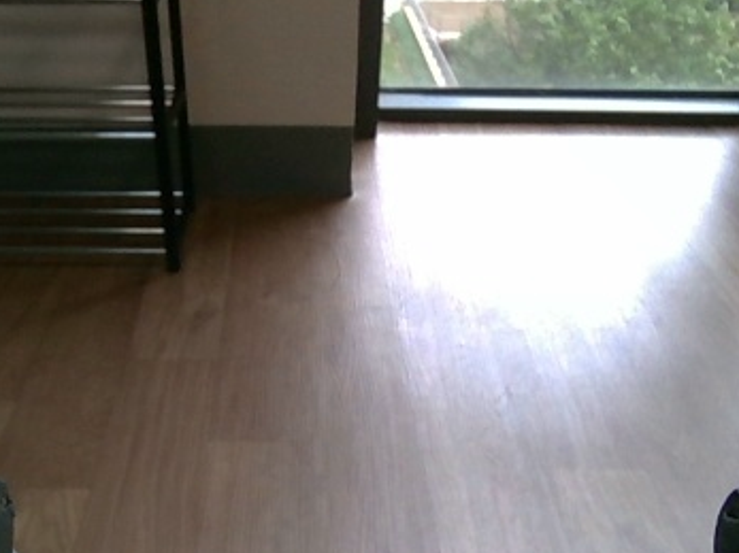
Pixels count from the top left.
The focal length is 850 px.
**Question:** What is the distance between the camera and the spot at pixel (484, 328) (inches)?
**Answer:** 41.2 in

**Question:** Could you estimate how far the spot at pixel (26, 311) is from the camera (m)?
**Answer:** 1.013 m

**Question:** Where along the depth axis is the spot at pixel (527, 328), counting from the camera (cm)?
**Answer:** 105.2 cm

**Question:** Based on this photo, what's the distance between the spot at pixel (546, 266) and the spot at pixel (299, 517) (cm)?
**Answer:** 57.9 cm

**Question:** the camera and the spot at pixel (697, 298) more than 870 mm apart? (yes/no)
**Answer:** Yes

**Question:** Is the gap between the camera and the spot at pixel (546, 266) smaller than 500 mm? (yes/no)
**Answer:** No

